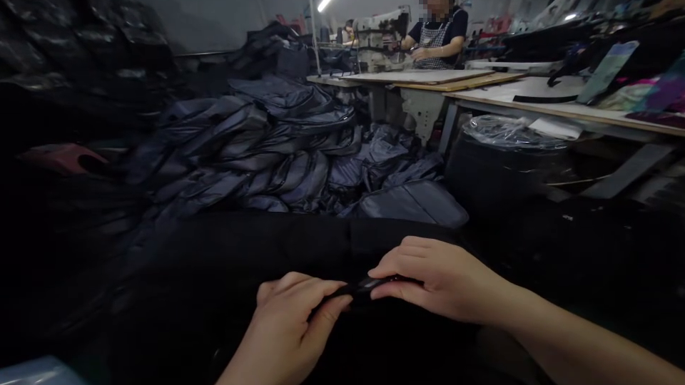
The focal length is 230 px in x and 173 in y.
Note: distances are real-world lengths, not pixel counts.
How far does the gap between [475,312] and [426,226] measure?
0.622ft

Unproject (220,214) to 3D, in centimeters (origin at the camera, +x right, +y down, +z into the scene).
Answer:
(-59.2, 14.3, 118.2)

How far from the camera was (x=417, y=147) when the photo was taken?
1335 mm

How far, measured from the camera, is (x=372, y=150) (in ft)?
4.102

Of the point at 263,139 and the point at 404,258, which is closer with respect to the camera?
the point at 404,258

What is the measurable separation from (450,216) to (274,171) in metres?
0.912

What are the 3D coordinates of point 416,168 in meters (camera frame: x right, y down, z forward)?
(0.387, -0.168, 1.154)

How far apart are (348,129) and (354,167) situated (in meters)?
0.285

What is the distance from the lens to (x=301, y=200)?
3.789ft

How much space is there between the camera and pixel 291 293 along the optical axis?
0.199 metres

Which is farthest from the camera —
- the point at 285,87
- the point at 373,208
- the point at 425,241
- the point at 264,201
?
the point at 285,87

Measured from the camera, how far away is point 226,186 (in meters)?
1.221

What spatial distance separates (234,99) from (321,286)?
131.7 centimetres

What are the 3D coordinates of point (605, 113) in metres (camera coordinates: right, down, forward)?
(0.776, -0.311, 0.597)

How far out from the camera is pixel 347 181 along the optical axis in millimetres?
1221

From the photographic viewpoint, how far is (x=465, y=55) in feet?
16.549

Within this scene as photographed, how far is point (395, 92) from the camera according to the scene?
199.4 cm

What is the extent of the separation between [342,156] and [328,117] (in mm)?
280

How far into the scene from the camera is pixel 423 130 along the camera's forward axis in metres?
1.313

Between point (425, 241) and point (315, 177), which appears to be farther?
point (315, 177)

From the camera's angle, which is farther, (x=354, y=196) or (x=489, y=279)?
(x=354, y=196)

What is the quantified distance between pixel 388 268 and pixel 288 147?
119.4 cm

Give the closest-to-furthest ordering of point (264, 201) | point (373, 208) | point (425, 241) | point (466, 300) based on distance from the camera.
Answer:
point (466, 300)
point (425, 241)
point (373, 208)
point (264, 201)
